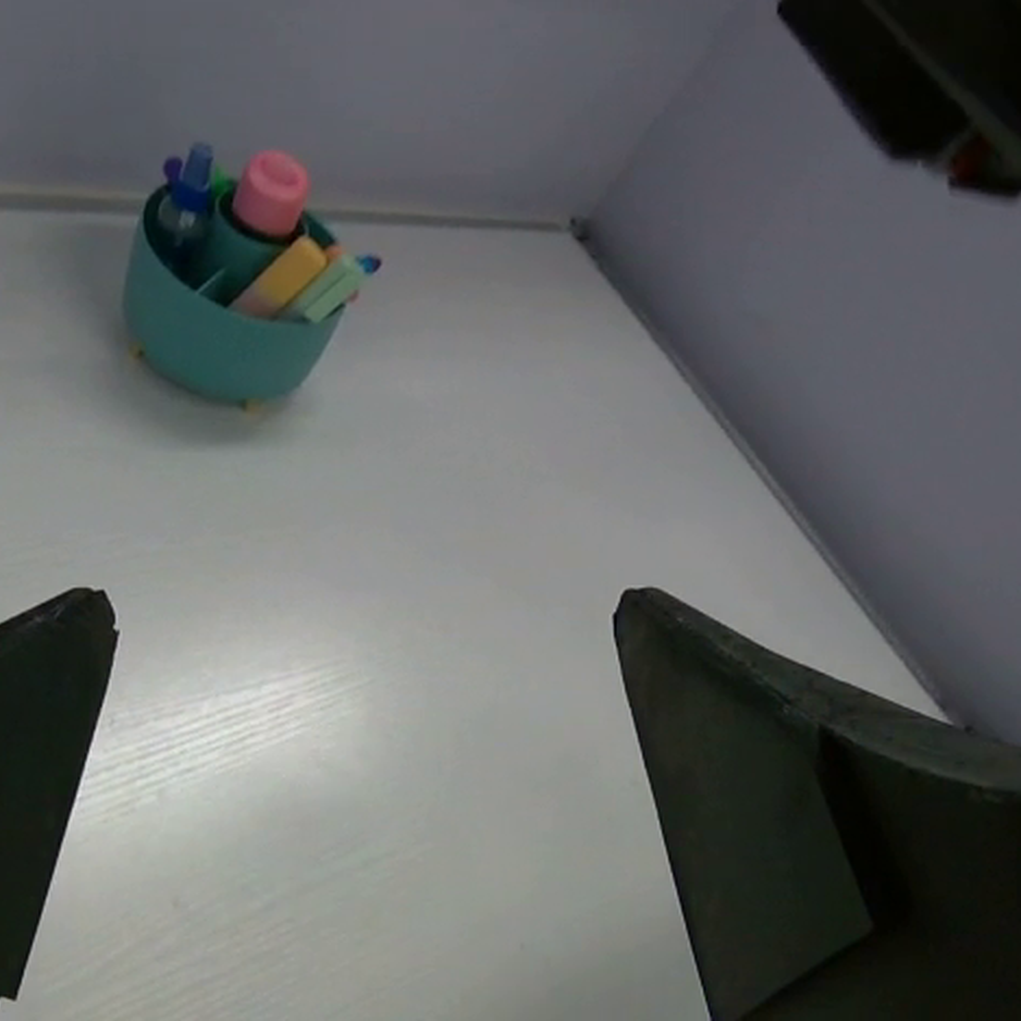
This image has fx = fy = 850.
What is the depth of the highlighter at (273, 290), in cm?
55.8
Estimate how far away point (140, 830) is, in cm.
41.3
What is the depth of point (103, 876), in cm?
39.4
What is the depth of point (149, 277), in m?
0.53
